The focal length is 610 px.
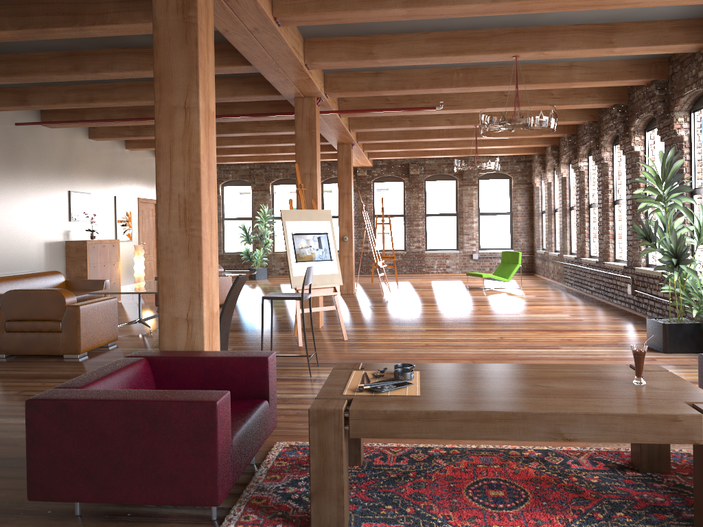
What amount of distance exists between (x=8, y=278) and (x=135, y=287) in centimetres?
190

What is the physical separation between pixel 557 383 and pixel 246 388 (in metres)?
1.67

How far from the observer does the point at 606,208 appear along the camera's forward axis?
1043cm

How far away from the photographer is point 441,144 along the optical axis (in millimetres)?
13686

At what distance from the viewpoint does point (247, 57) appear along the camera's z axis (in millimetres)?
6181

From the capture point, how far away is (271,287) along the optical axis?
14185 millimetres

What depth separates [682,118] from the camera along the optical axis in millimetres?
7458

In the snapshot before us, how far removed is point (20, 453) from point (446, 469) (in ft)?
8.24

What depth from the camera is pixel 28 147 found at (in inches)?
382

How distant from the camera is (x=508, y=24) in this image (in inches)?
246

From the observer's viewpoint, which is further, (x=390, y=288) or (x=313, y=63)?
(x=390, y=288)

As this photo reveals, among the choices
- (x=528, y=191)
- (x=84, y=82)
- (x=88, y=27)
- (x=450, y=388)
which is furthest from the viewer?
(x=528, y=191)

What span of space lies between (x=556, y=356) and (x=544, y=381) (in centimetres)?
338

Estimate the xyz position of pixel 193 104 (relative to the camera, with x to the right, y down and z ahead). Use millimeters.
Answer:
(-956, -794, 3689)

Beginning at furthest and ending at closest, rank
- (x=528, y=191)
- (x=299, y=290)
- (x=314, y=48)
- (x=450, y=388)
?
(x=528, y=191)
(x=299, y=290)
(x=314, y=48)
(x=450, y=388)

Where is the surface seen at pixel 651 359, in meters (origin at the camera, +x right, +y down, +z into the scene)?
(2.90, 1.20, 5.87)

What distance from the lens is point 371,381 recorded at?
2993 mm

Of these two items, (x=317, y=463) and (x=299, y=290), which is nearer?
(x=317, y=463)

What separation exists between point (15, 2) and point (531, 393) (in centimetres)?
537

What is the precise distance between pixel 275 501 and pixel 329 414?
0.66 m

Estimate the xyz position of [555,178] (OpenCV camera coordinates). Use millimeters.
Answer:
(4923, -1371, 14708)

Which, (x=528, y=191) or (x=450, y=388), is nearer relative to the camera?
(x=450, y=388)

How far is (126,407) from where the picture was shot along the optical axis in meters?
2.58
